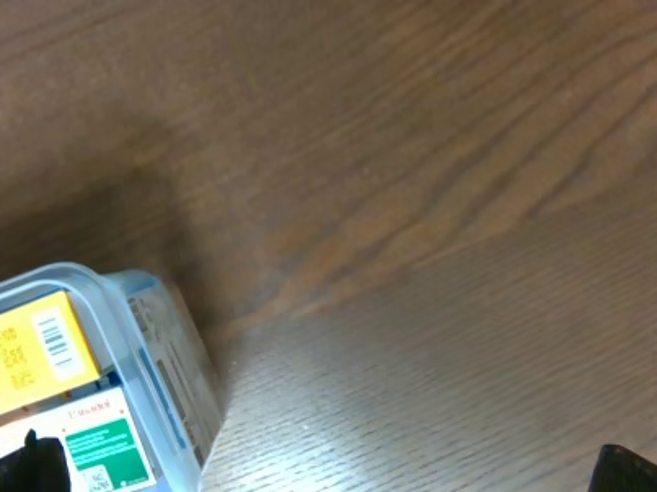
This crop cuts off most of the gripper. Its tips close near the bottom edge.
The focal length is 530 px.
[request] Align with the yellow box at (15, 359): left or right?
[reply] Left
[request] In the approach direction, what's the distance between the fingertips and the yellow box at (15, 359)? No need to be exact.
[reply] 5 in
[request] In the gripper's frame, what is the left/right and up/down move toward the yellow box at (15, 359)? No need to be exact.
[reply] Left: 5 in; down: 2 in
